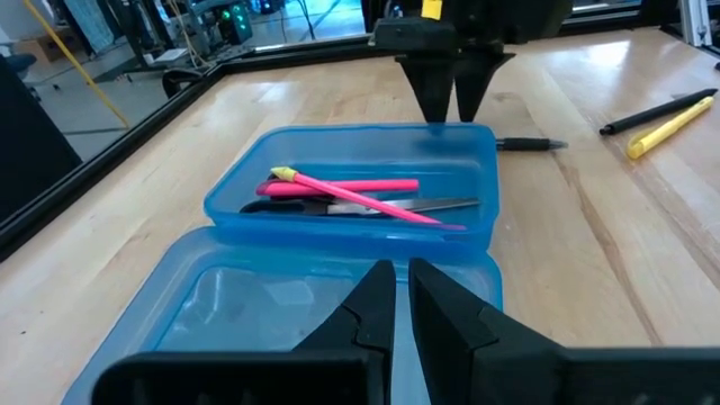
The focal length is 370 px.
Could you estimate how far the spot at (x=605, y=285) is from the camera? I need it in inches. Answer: 8.5 inches
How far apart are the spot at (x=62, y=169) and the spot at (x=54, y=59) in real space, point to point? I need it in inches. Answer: 157.1 inches
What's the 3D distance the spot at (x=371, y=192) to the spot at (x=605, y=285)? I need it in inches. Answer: 7.1 inches
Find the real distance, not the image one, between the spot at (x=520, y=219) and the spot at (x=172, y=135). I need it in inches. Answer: 18.1 inches
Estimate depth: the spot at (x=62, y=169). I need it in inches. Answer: 80.6 inches
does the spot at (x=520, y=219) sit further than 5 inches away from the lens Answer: Yep
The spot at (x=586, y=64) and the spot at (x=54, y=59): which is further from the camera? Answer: The spot at (x=54, y=59)
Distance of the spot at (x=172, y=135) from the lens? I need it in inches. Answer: 19.8 inches
